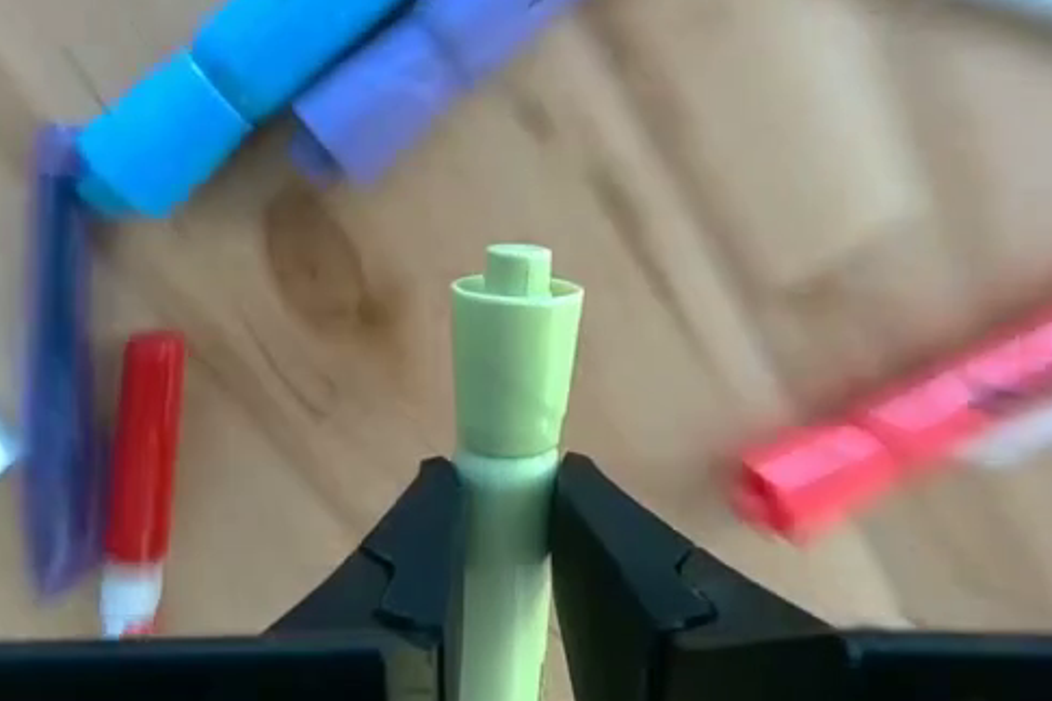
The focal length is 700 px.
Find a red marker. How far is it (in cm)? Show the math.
Pixel: (154, 358)
Edges: (110, 481), (172, 487)
Size in the image = √((172 - 110)² + (487 - 481)²) = 62 px
Real size ≈ 1.1 cm
Depth = focal length · real size / size in the image = 700 · 1.1 / 62 = 12.4 cm
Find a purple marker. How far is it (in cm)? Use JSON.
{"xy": [375, 102], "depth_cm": 11.3}
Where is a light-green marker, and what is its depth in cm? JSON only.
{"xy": [520, 308], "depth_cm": 9.1}
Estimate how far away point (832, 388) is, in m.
0.152
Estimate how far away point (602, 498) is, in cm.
8.9
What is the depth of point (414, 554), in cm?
7.3
